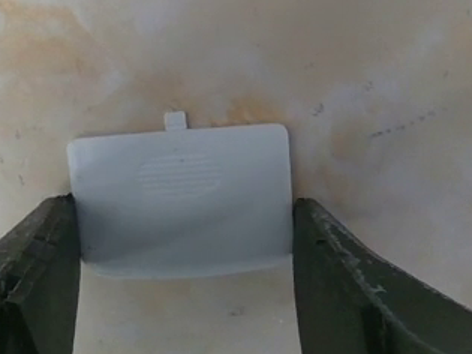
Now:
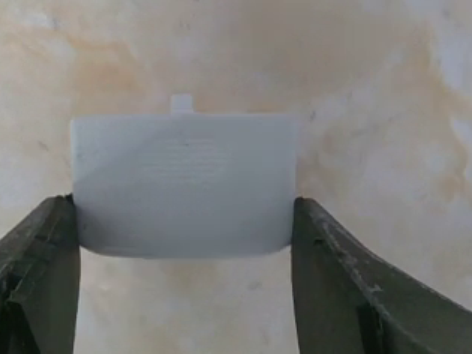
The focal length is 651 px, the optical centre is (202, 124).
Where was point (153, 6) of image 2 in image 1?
out of view
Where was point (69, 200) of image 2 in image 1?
on the gripper
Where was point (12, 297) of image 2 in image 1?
on the gripper
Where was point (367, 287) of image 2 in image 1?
on the gripper
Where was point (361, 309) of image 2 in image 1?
on the gripper
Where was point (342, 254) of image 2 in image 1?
on the gripper
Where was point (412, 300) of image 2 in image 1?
on the gripper
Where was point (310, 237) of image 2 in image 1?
on the gripper
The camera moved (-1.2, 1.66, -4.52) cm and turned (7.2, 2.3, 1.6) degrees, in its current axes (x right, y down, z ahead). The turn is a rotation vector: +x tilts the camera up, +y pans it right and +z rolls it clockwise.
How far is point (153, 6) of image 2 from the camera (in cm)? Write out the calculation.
Same point in image 1: out of view, so can't triangulate
Depth ≈ 18.1 cm
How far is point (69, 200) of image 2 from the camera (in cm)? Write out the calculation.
Same point in image 1: it moves with the camera, so can't triangulate
Depth ≈ 14.3 cm
